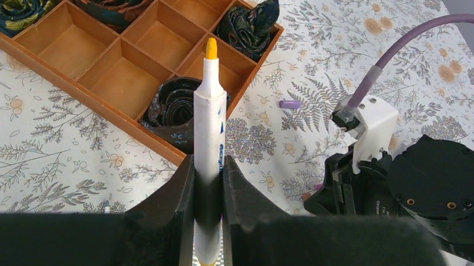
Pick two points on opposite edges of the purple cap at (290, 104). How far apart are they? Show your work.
Actual span ≈ 3.8 cm
Edges: (278, 104), (301, 104)
Apparent span = 301 − 278 = 23 px
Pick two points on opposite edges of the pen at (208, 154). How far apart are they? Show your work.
Actual span ≈ 1.2 cm
Edges: (194, 154), (223, 154)
Apparent span = 223 − 194 = 29 px
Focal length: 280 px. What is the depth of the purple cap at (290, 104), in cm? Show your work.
Depth = focal length × actual span / apparent span = 280 × 3.8 / 23 = 46.3 cm
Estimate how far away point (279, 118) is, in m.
0.43
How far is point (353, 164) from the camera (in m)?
0.29
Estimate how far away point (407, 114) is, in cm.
50.6
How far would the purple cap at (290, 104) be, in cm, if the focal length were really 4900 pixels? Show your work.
Depth = focal length × actual span / apparent span = 4900 × 3.8 / 23 = 809.6 cm
